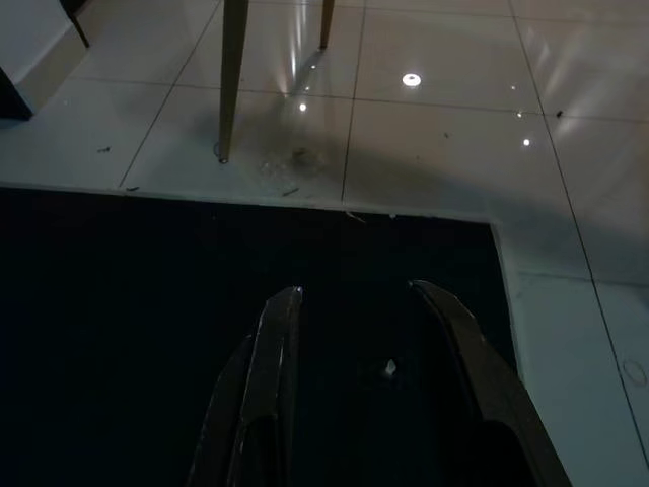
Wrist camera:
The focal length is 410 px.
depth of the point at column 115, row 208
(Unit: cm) 88.2 cm from the camera.
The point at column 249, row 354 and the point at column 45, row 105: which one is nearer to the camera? The point at column 249, row 354, by the look of it.
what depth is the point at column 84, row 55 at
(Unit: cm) About 120.7 cm.
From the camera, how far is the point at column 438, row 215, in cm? 88.3 cm or so.
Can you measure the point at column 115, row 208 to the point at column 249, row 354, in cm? Roughly 91.9 cm in a straight line.
